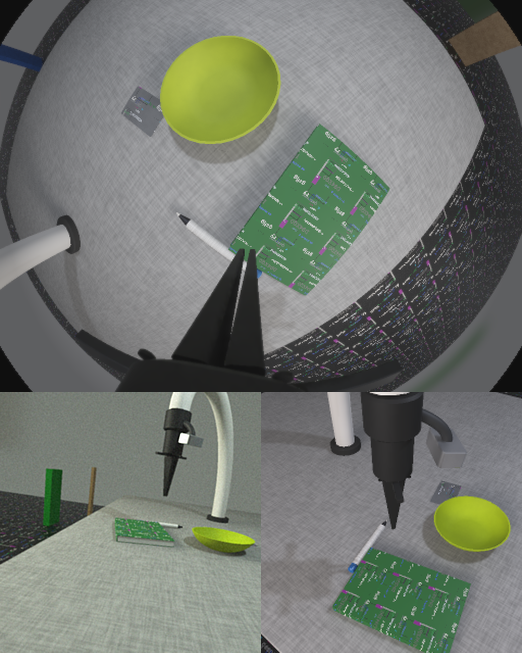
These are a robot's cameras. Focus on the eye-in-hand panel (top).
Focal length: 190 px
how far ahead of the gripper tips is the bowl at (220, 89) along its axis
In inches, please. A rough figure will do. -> 4
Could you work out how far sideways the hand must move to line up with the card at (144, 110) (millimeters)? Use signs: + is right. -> -170
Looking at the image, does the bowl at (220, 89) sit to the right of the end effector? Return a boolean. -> false
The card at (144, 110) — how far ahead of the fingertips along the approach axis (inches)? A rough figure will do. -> 4
